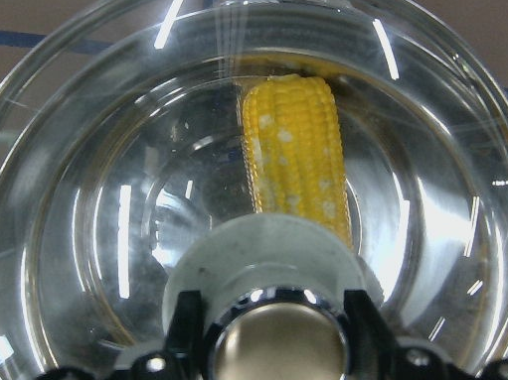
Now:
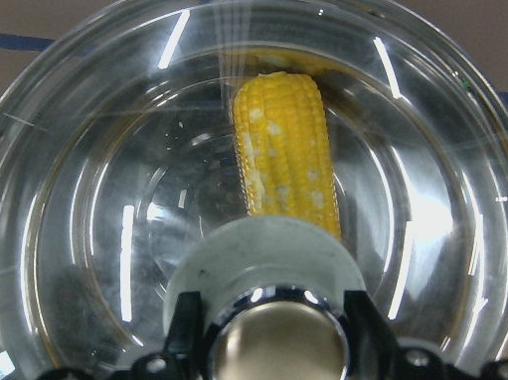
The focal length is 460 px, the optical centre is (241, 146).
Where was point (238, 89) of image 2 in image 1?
[247, 92]
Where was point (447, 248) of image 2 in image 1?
[460, 253]
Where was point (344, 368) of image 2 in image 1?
moved
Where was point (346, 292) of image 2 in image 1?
on the gripper
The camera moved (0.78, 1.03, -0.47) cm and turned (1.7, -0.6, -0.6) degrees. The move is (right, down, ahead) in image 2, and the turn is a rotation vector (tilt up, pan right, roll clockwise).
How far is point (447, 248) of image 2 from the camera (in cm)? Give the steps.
In image 1: (460, 253)
Lens distortion: small
Corrected for the turn = (460, 253) rotated by (-1.7, 0.6, 0.6) degrees = (466, 270)
Shift in y = 270 - 248 = 22 px
Pixels from centre = 270 - 146 = 124 px
Depth = (focal length * move down - pixels from centre * move ahead) / shift = (460 * 1.03 - 124 * (-0.47)) / 22 = (473.8 - (-58.28)) / 22 = 532.08 / 22 = 24.2 cm
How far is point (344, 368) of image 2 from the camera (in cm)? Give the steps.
In image 1: it moved, so can't triangulate
Depth by eye: about 13.2 cm
